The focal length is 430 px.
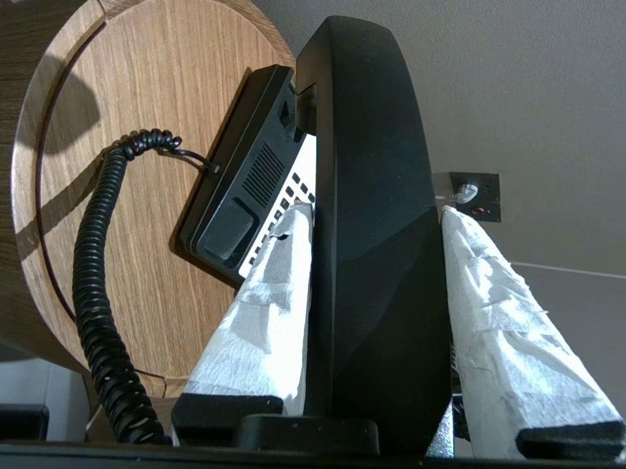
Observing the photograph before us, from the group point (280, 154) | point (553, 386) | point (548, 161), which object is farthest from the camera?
point (548, 161)

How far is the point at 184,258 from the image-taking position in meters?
0.410

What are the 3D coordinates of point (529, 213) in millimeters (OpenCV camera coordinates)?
(417, -40, 788)

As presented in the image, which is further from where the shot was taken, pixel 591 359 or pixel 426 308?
pixel 591 359

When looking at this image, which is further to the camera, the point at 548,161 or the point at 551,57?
the point at 548,161

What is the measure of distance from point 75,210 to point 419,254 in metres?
0.284

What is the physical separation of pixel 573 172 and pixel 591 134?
88 mm

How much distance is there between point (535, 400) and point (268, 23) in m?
0.492

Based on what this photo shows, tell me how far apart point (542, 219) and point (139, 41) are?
0.739m

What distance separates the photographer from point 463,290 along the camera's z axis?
0.089 m

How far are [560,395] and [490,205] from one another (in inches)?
31.66

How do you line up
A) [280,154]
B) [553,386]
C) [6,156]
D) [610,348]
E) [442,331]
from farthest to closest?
[610,348], [280,154], [6,156], [442,331], [553,386]

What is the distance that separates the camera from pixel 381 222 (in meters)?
0.109

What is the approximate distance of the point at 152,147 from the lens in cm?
35.6

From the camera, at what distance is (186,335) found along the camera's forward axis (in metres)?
0.425

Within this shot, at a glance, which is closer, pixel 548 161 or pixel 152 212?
pixel 152 212

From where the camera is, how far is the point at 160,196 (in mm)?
377

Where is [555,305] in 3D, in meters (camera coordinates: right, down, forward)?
(0.519, 0.151, 0.868)

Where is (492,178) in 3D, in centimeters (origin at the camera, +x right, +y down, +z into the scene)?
(32.0, -10.0, 73.4)

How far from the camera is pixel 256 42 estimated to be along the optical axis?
0.459m

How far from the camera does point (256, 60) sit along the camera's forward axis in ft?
1.507

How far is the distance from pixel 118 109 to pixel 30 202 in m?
0.096

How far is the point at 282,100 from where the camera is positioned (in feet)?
1.390
